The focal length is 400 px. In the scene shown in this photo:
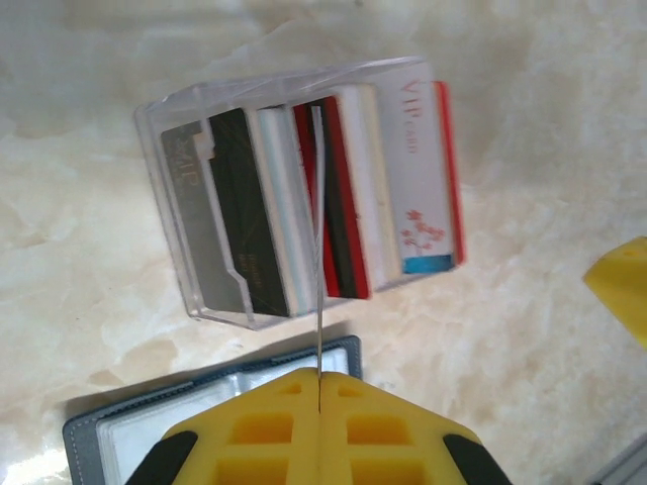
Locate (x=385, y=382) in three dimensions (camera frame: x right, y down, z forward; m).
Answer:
(0.048, 0.095, 0.275)

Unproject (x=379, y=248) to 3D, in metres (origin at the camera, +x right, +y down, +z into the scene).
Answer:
(0.027, 0.001, 0.171)

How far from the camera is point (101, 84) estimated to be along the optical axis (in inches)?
6.80

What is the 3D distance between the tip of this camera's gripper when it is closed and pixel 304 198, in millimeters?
87

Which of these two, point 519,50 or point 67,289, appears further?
point 519,50

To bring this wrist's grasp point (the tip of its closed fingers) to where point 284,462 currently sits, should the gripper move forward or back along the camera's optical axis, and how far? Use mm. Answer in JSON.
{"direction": "back", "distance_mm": 36}

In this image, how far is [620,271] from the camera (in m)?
0.172

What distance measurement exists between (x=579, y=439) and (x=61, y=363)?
0.494 meters

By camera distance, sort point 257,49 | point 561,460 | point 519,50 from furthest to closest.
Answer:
point 561,460 → point 519,50 → point 257,49

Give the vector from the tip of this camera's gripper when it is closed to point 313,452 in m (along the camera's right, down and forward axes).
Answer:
(-0.001, -0.004, -0.035)

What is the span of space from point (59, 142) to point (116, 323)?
0.084m

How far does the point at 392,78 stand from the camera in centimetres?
17.2

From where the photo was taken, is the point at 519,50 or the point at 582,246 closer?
the point at 519,50

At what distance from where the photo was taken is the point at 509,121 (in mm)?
309

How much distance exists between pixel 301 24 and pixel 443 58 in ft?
0.354

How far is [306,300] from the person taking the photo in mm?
170

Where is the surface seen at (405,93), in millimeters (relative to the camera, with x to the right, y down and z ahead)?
(39, -66, 173)

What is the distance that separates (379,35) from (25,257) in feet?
0.729

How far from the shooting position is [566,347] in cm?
38.9

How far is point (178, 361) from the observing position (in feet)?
0.665

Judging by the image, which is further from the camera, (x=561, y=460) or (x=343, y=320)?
(x=561, y=460)

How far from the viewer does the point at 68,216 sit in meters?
0.172

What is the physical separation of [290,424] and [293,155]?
112 millimetres

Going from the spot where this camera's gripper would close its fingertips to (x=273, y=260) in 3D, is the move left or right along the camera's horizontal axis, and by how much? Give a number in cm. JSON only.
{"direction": "left", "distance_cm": 1.8}

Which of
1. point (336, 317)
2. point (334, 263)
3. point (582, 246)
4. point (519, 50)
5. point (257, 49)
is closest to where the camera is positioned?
point (334, 263)

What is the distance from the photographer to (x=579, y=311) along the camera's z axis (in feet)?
1.294

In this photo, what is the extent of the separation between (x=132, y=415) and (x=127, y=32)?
0.175 meters
